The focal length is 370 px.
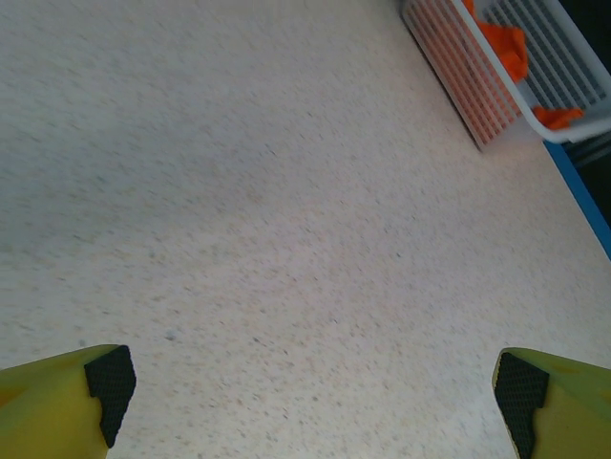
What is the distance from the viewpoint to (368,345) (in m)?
0.367

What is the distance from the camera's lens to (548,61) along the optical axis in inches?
24.33

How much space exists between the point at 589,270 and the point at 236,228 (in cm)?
52.7

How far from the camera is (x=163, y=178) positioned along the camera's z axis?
35.2 centimetres

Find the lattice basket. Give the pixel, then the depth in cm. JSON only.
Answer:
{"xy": [449, 57], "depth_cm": 53.4}

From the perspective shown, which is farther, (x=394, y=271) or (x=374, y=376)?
(x=394, y=271)

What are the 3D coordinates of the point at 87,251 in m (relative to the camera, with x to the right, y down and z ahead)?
(-0.180, 0.018, 0.304)

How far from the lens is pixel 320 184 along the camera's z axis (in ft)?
1.372

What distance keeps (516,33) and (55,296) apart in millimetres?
759

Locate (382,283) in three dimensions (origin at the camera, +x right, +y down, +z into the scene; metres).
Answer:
(0.083, 0.059, 0.400)

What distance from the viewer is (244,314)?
0.333 m

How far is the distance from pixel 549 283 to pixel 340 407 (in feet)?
1.168

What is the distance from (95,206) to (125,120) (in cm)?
9.5

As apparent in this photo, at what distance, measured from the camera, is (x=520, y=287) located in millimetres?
479

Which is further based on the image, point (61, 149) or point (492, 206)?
point (492, 206)

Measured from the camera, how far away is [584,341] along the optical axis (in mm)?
486

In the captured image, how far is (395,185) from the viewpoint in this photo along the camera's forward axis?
0.460 meters

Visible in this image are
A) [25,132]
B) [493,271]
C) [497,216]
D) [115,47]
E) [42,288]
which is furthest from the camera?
[497,216]
